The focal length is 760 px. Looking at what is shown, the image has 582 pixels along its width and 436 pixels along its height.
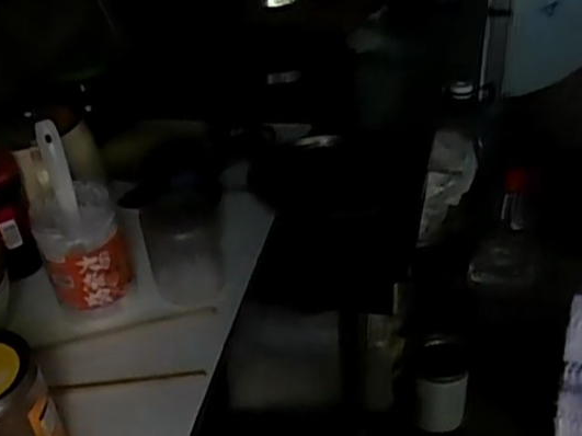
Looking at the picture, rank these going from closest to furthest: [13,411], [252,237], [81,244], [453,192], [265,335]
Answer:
[13,411] < [81,244] < [252,237] < [265,335] < [453,192]

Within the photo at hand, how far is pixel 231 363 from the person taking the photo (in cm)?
112.0

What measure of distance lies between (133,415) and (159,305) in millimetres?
131

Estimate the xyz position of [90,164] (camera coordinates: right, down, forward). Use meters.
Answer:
(-0.233, -0.062, 0.875)

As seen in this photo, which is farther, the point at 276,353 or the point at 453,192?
the point at 453,192

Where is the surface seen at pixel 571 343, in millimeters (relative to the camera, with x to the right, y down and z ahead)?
(70, 31, 191)

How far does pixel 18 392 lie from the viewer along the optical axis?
1.850 feet

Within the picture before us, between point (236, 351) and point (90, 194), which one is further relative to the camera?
point (236, 351)

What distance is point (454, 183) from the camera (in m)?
1.72

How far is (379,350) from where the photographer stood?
1.10 meters

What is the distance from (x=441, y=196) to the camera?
175.7 cm

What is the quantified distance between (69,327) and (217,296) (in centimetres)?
15.6

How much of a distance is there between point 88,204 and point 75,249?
0.07 metres

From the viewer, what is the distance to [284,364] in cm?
111.7

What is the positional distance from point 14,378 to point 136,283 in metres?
0.23

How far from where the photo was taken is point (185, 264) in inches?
31.01

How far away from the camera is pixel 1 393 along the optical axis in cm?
55.1

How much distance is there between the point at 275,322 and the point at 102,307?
35.8cm

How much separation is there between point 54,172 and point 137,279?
13.9cm

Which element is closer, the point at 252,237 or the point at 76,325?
the point at 76,325

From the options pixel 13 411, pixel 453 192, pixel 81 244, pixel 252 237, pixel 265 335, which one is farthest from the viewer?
pixel 453 192

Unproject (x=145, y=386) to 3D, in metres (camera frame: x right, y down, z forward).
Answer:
(-0.137, 0.158, 0.709)

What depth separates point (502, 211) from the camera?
1.90 metres
